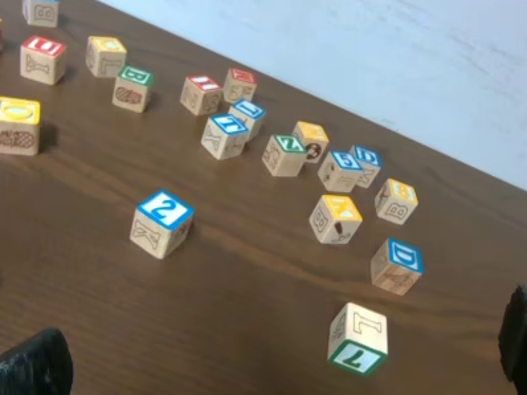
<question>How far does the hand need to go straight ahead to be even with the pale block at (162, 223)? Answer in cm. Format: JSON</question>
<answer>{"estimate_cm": 17.8}</answer>
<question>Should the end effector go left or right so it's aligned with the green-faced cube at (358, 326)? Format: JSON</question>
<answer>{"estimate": "right"}</answer>
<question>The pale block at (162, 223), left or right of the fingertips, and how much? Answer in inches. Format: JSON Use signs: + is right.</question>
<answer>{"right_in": -3.0}</answer>
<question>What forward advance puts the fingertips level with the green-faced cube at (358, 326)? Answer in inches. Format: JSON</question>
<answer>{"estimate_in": 5.8}</answer>
